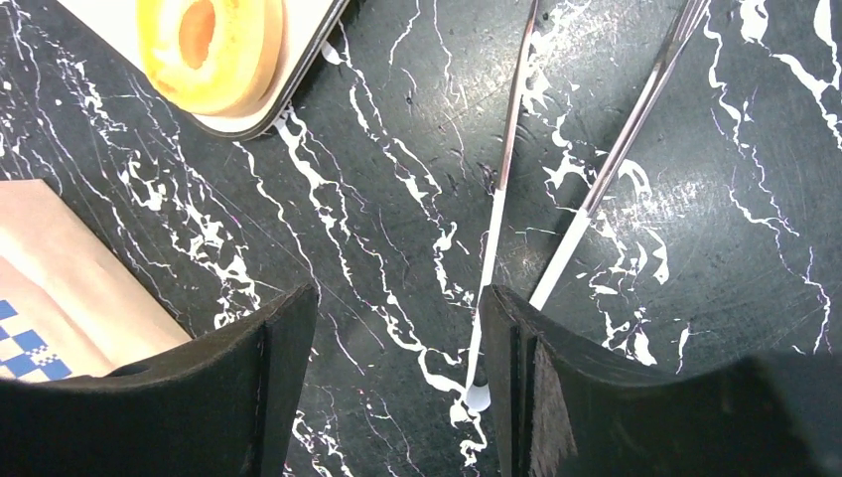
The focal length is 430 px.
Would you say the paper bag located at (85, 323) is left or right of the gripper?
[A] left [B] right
A
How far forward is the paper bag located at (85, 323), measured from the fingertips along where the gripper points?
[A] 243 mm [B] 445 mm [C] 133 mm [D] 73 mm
D
